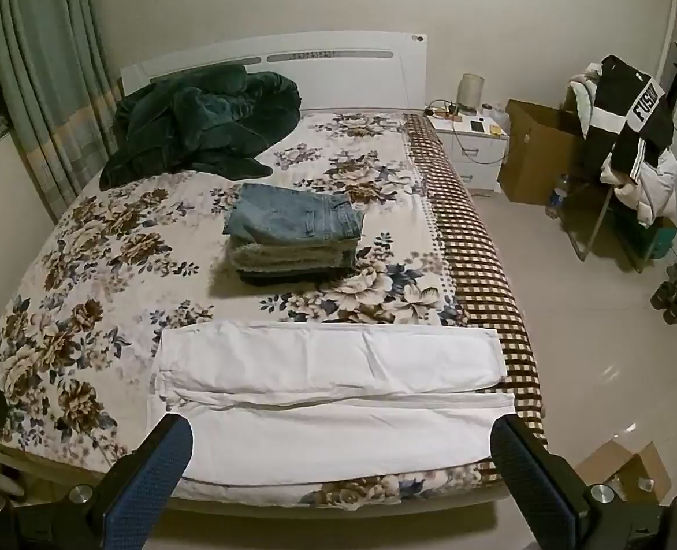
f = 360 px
Prompt: How much deeper does pixel 492,42 sit in the image than pixel 101,235? [centimeters] Number only.
Response: 54

Prompt: In terms of distance to the camera, which is greater: pixel 567,270 or pixel 632,201?
Response: pixel 567,270

Prompt: Which of pixel 403,527 or pixel 570,386 is the shorter distance from the camera?
Response: pixel 403,527

Prompt: Distance from camera to pixel 491,381: does it exceed 200 cm?
Response: no

